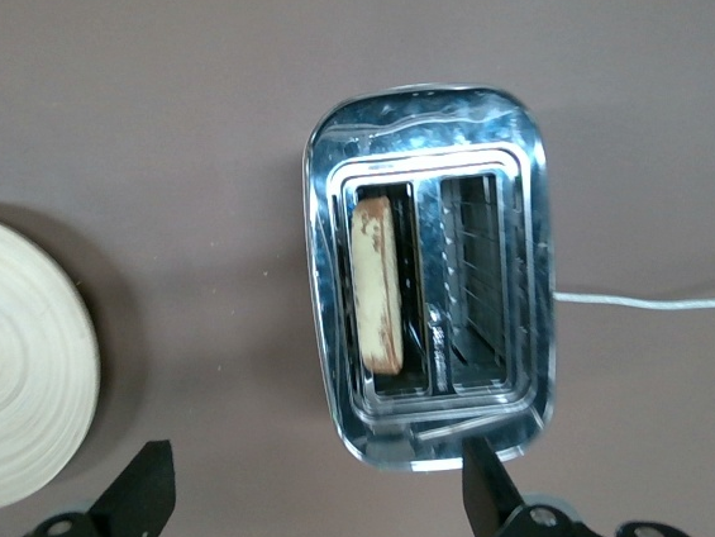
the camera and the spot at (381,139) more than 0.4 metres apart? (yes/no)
No

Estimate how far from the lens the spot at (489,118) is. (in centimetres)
Around 29.7 centimetres

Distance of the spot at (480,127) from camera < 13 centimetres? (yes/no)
No

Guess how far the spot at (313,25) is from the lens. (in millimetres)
Around 457 millimetres

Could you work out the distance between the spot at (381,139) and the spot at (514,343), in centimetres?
Around 15.9 centimetres

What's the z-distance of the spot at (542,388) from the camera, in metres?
Around 0.326 metres

